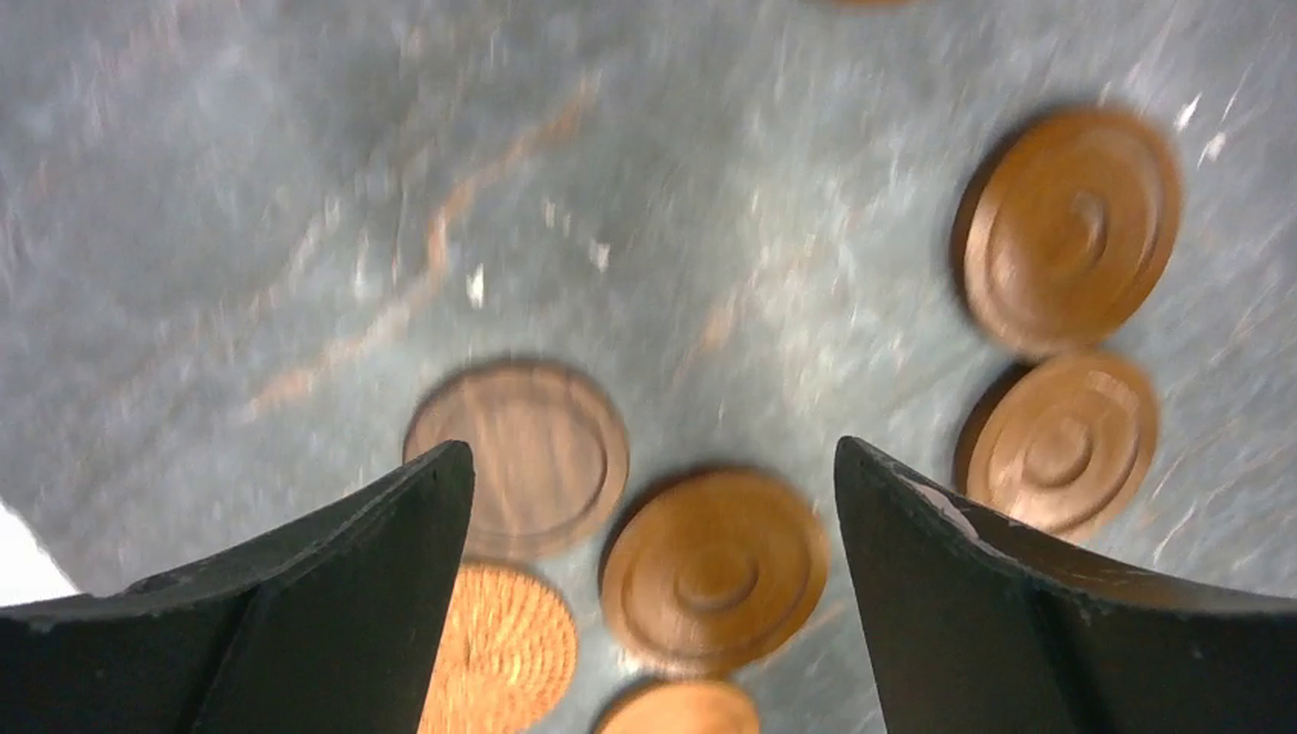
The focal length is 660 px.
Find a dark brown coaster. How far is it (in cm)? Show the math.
Position in the image: (1069, 222)
Edges: (981, 321), (1163, 138)
Apparent size = √((1163 − 981)² + (321 − 138)²) = 258 px
True size ≈ 10.9 cm
Distance from the camera = focal length × true size / apparent size = 660 × 10.9 / 258 = 27.9 cm
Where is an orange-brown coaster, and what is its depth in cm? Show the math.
Position in the image: (718, 557)
Edges: (636, 652), (794, 494)
Apparent size = √((794 − 636)² + (652 − 494)²) = 223 px
True size ≈ 10.5 cm
Distance from the camera = focal length × true size / apparent size = 660 × 10.5 / 223 = 31.1 cm
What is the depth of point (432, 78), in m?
0.221
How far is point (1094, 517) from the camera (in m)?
0.351
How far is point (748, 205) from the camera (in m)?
0.259
